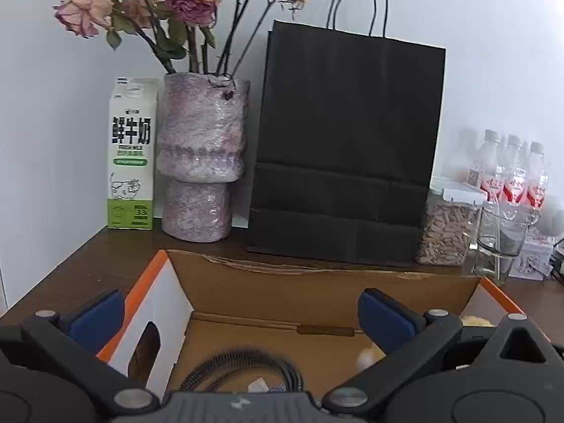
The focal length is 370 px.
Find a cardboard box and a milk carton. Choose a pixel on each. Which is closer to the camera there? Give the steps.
Cardboard box: pixel (323, 294), depth ~ 33.6 cm
Milk carton: pixel (132, 154), depth ~ 53.4 cm
Comparison: 33.6 < 53.4
Closer: cardboard box
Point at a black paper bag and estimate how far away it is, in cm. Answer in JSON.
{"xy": [347, 147], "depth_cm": 49.2}
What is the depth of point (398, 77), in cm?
46.0
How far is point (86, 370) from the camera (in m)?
0.07
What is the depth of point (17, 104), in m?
0.63
